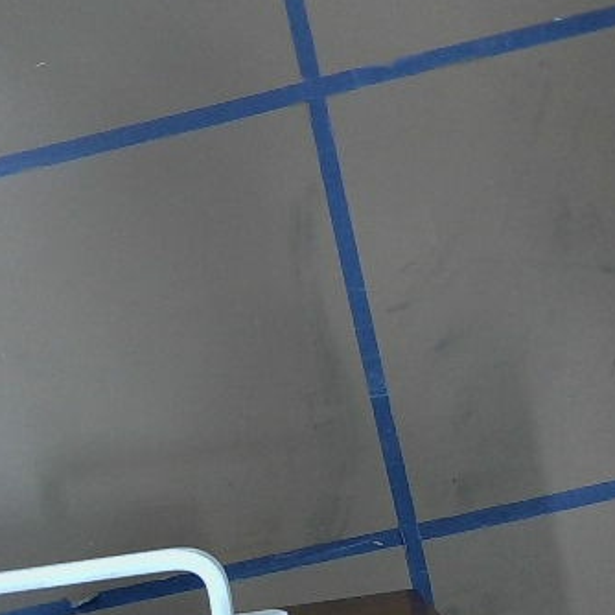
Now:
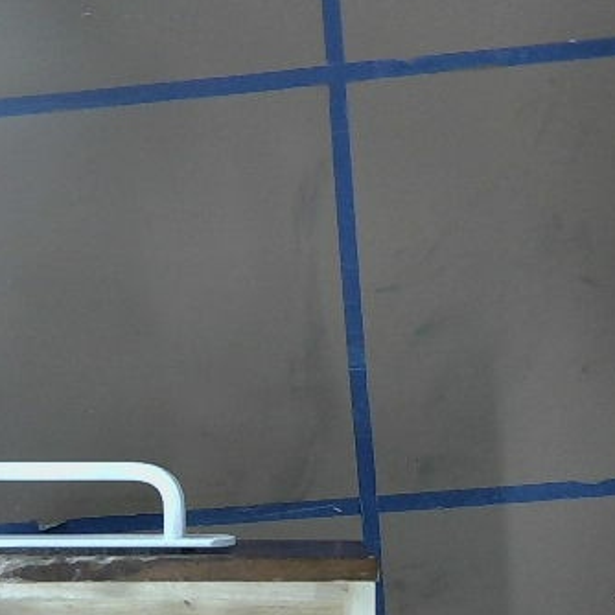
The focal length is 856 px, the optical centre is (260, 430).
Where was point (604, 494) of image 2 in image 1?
out of view
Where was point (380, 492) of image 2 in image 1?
[420, 519]
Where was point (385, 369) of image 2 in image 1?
[408, 391]
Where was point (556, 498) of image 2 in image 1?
[604, 499]
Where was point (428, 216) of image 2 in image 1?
[430, 225]
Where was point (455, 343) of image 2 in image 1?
[477, 354]
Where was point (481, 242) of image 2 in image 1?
[490, 244]
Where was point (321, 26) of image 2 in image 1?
[291, 42]
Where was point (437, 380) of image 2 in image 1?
[463, 395]
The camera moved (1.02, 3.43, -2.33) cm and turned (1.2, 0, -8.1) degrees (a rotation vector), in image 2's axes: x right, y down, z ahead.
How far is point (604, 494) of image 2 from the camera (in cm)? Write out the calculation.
Same point in image 1: out of view, so can't triangulate
Depth ≈ 48.4 cm
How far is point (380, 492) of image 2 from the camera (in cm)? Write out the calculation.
Same point in image 1: (420, 519)
Lens distortion: small
With the camera's turn undone = (420, 519) rotated by (-1.2, 0, 8.1) degrees = (405, 559)
Shift in y = 559 − 492 = 67 px
Pixels from centre = 559 − 430 = 129 px
Depth = (focal length × move down − pixels from centre × move ahead) ÷ shift = (856 × 3.43 − 129 × (-2.33)) ÷ 67 = (2936.08 − (-300.57)) ÷ 67 = 3236.65 ÷ 67 = 48.3 cm
